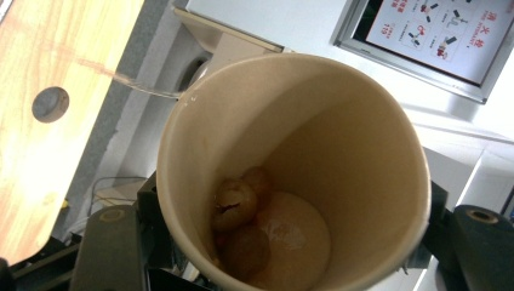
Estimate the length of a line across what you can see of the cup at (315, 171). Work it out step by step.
Physical size ≈ 7.1 cm
Edges: (158, 171), (427, 171)
Size in pixels = 427 − 158 = 269 px
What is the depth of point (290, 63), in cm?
9.1
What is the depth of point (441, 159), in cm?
171.2
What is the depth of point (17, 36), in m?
0.268
